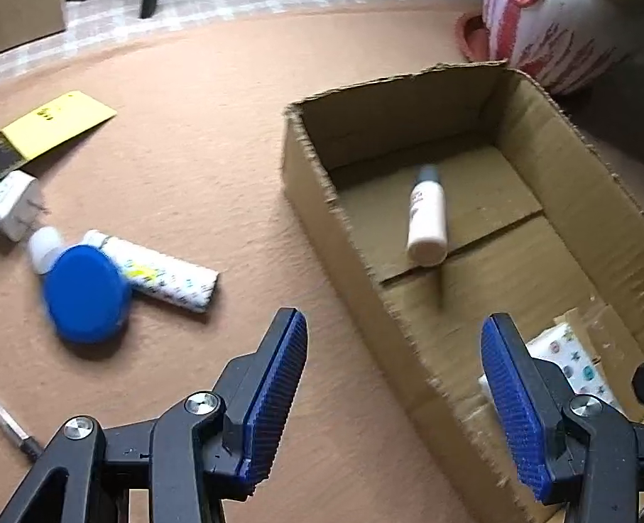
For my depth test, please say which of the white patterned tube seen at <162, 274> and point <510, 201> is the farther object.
point <510, 201>

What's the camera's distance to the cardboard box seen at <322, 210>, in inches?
8.0

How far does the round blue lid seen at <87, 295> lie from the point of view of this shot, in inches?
7.9

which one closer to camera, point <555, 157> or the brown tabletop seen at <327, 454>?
brown tabletop seen at <327, 454>

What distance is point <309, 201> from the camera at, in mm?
221

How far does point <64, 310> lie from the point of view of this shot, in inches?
7.8

